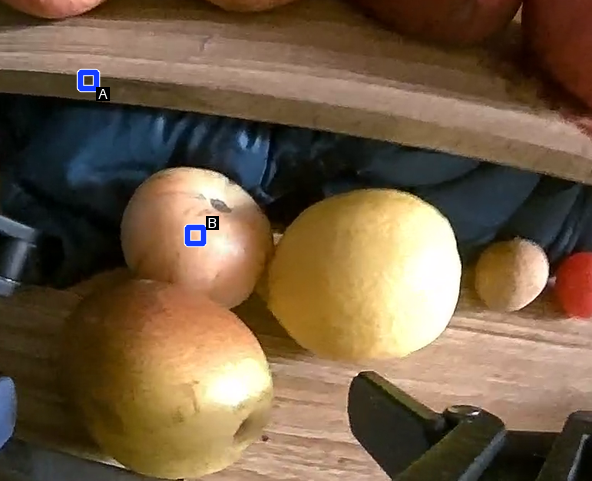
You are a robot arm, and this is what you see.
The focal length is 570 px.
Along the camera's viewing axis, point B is 6.8 inches out.
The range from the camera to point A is 7.2 inches.
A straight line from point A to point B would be 2.7 inches long.
